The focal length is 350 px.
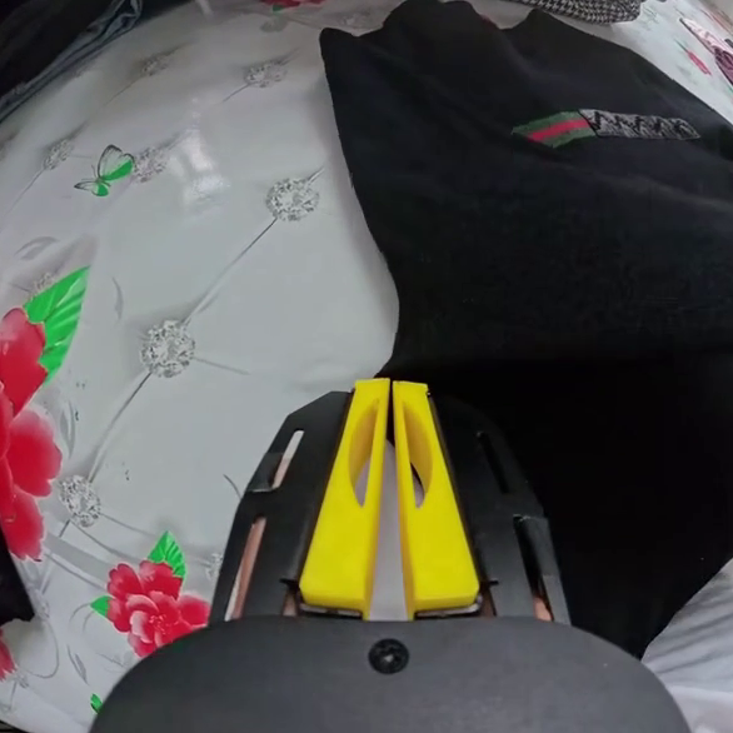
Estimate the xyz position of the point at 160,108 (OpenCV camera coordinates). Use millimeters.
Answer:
(-179, -220, 227)

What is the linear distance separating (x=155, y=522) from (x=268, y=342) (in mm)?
135

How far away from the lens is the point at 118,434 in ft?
0.63

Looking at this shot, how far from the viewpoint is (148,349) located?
201mm

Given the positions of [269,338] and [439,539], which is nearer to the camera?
[439,539]

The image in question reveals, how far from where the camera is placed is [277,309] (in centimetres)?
21.1

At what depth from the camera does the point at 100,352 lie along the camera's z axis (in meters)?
0.20

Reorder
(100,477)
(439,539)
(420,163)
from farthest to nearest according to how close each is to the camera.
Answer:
(420,163) > (100,477) > (439,539)

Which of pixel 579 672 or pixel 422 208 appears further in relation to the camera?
pixel 422 208

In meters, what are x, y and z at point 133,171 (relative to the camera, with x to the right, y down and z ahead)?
(-0.182, -0.150, 0.216)

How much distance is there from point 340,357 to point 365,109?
8.01 inches

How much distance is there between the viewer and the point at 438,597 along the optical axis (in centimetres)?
5.7

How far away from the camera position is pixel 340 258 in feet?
0.71

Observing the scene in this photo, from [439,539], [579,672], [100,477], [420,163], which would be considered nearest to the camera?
[579,672]

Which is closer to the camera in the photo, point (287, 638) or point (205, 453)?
point (287, 638)

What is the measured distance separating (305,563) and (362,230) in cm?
20.6

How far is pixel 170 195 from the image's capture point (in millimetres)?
216

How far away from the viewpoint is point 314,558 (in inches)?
2.59

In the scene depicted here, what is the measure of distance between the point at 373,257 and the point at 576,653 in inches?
8.62

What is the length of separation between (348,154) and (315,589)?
26.4 centimetres

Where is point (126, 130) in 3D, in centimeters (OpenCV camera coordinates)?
(-20.6, -20.0, 22.2)

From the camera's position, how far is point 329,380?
0.679 feet
